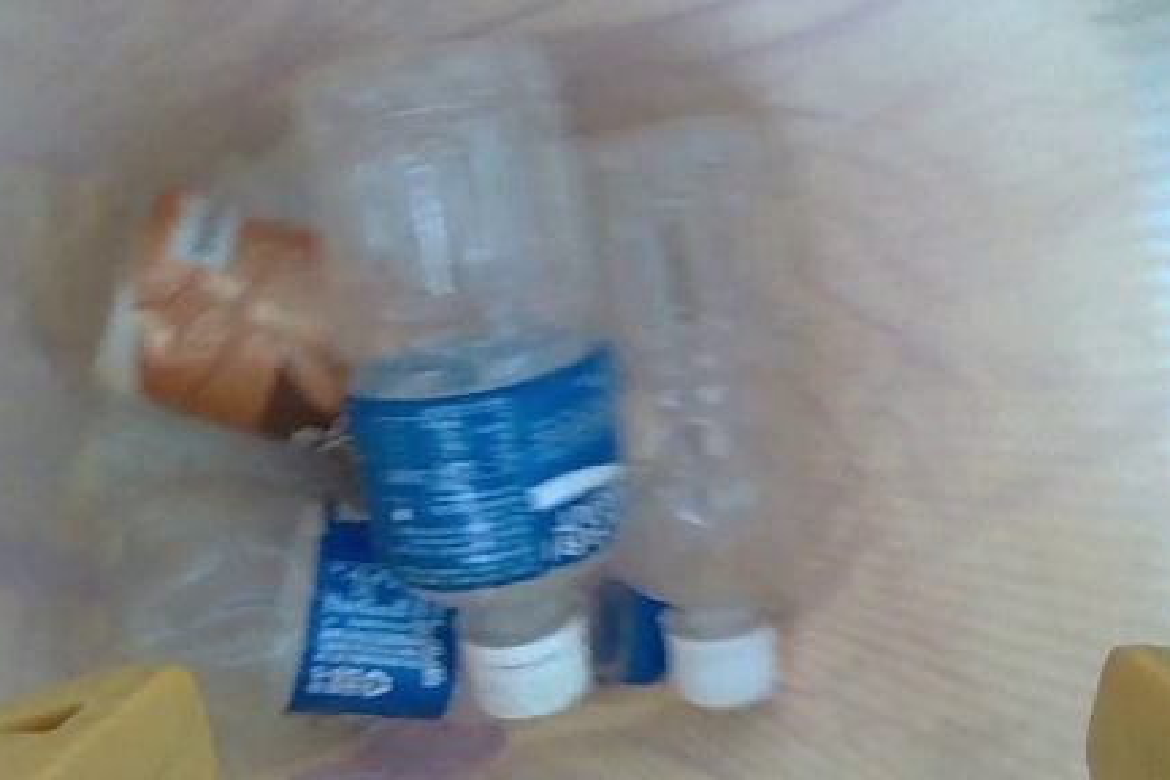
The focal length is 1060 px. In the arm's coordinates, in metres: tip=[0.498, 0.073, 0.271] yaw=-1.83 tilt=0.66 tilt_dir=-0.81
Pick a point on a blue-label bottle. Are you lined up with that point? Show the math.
Blue-label bottle: at (469, 410)
Spot straight below the gripper: (373, 525)
Error right in the picture ≈ 0.017 m
Error up in the picture ≈ 0.026 m
Picture right, in the arm's axes = (cos(yaw), sin(yaw)) = (cos(-1.83), sin(-1.83)) = (-0.256, -0.967)
Picture up, in the arm's axes = (-sin(yaw), cos(yaw)) = (0.967, -0.256)
Move = error right · picture right + error up · picture up = 0.017 · (-0.256, -0.967) + 0.026 · (0.967, -0.256) = (0.021, -0.023) m
Goal = tip + move = (0.498, 0.073) + (0.021, -0.023) = (0.519, 0.050) m
Length of the move = √(0.021² + (-0.023)²) = 0.031 m
Lined up (within 0.02 m)? 0.031 ≥ 0.02, so no
